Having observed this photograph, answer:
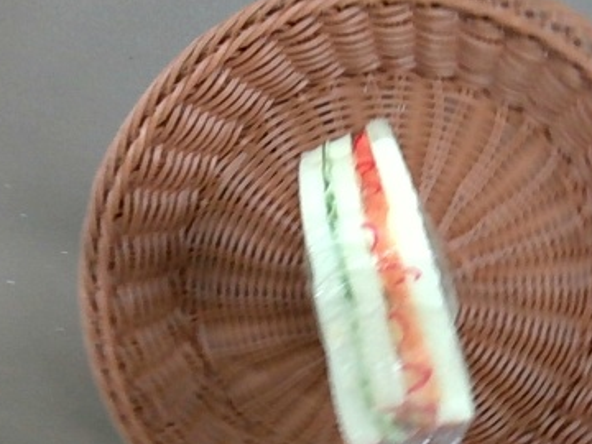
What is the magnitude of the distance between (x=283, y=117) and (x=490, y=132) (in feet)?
0.338

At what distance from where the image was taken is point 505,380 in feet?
1.063

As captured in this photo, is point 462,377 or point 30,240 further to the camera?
point 30,240

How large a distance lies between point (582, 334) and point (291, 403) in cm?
15.9

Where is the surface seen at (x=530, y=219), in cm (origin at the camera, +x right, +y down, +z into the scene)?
(11.7, -0.1, 31.1)

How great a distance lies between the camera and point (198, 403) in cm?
33.5

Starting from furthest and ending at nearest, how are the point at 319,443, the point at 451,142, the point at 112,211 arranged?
the point at 319,443, the point at 451,142, the point at 112,211

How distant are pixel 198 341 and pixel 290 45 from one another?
159 millimetres

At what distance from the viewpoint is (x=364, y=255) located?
0.828 ft

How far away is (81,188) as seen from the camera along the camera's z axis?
0.354 meters

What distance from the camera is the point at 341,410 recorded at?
0.736 ft

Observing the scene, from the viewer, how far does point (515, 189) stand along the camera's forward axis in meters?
0.312

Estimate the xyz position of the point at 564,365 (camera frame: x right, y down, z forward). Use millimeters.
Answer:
(142, 76, 320)

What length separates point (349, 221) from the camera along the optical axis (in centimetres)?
26.5

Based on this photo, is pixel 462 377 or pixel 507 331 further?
pixel 507 331

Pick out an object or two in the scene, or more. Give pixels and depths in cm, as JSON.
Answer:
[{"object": "triangular pale-bread sandwich", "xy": [382, 301], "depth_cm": 23.9}]

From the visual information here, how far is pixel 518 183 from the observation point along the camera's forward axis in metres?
0.311

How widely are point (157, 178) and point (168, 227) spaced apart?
30mm
